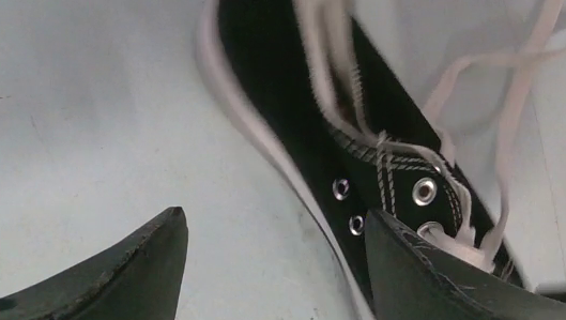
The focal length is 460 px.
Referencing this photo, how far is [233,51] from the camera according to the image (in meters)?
0.189

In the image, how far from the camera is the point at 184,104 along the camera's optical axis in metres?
0.187

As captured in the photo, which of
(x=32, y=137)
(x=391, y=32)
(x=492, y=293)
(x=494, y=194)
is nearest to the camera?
(x=492, y=293)

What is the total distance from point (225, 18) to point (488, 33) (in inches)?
6.31

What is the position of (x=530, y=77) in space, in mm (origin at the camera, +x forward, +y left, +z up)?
(279, -149, 50)

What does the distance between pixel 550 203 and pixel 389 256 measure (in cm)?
22.0

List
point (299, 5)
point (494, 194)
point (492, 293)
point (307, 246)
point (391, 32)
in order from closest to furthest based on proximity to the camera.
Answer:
1. point (492, 293)
2. point (299, 5)
3. point (307, 246)
4. point (391, 32)
5. point (494, 194)

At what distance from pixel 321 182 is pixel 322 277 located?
0.048 metres

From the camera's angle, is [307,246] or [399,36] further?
[399,36]

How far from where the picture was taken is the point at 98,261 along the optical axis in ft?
0.323

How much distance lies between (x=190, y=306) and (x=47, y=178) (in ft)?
0.246

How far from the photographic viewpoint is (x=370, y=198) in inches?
7.58

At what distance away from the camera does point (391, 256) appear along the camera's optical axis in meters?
0.116

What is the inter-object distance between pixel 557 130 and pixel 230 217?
0.221 metres

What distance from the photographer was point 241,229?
0.197 m

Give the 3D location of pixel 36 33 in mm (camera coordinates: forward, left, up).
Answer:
(164, 89, 45)

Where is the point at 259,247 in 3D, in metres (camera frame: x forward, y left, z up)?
(0.201, 0.010, -0.038)

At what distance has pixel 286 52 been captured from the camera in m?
0.191

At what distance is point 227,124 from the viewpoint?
0.195 metres

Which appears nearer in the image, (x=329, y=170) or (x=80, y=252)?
(x=80, y=252)

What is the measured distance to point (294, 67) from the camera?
19.1 centimetres

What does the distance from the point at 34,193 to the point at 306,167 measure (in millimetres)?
106
